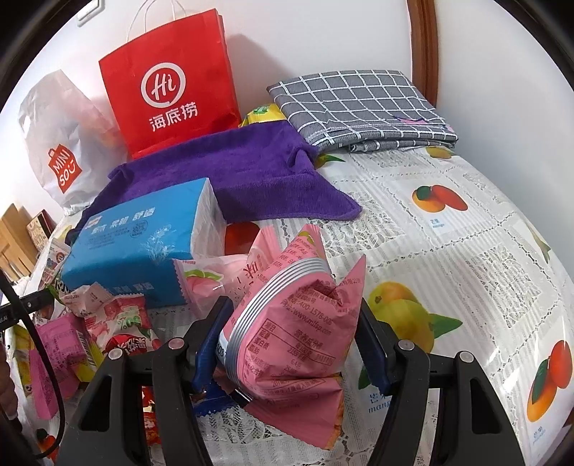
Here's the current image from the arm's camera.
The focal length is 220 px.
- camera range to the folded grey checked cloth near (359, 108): 335 millimetres.
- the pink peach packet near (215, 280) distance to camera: 120 millimetres.
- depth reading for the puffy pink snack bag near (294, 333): 72 millimetres.
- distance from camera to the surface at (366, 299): 143 millimetres.
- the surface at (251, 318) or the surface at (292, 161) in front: The surface at (251, 318).
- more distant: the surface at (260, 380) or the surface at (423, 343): The surface at (423, 343).
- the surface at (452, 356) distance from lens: 102 millimetres.
